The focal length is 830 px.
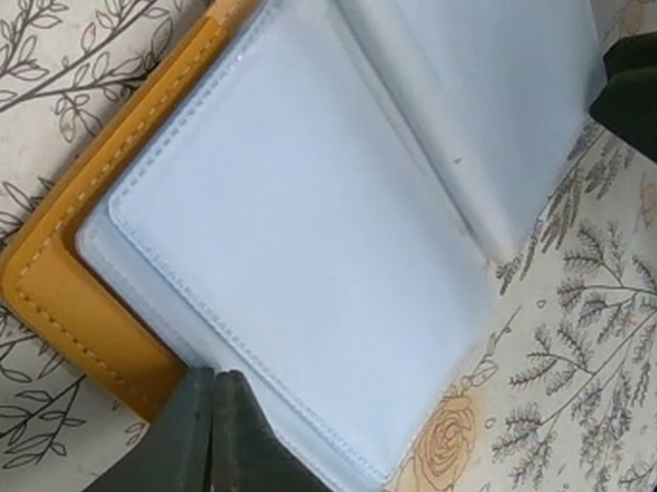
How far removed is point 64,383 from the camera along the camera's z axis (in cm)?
13.0

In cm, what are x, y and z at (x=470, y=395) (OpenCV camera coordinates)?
(3.6, 3.9, 22.0)

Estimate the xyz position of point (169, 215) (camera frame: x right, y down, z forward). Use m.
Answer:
(-0.026, -0.005, 0.133)

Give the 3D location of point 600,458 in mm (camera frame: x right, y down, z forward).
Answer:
(90, 71, 284)

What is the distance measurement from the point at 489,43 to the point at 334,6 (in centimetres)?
4.3

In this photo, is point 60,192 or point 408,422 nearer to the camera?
point 60,192

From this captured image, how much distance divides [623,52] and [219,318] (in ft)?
0.494

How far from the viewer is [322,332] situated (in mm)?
161

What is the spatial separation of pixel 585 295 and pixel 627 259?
2.7 centimetres

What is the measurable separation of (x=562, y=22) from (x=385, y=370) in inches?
3.66

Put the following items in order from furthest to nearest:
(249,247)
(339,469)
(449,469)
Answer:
(449,469) > (339,469) > (249,247)

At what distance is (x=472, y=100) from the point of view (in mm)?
183

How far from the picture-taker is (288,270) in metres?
0.152

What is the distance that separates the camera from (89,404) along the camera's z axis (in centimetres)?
13.5

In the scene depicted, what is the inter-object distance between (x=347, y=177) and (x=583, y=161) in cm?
10.9

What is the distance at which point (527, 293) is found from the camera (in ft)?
0.770

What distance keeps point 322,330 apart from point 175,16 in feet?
0.211

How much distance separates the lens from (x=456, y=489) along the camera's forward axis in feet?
0.728

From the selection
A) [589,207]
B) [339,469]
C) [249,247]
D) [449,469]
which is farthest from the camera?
[589,207]

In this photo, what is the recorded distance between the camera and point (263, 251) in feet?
0.485

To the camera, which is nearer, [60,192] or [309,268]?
[60,192]

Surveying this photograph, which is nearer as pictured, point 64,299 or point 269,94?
point 64,299

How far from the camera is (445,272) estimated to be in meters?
0.189
